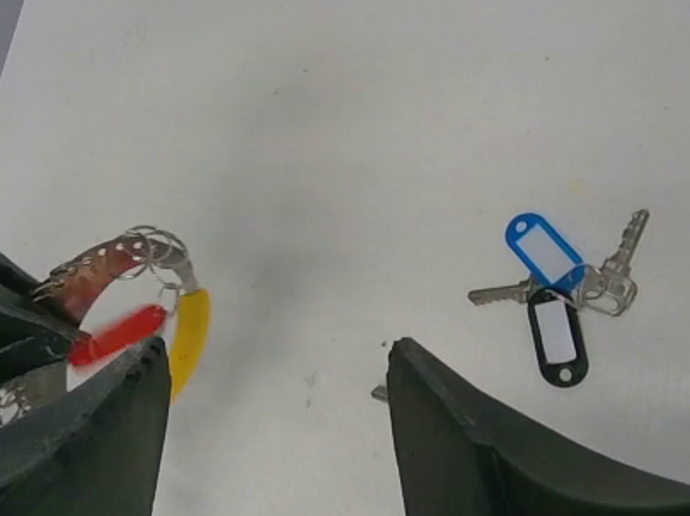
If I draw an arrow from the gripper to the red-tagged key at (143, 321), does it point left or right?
left
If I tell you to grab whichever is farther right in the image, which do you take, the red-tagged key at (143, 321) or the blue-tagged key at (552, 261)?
the blue-tagged key
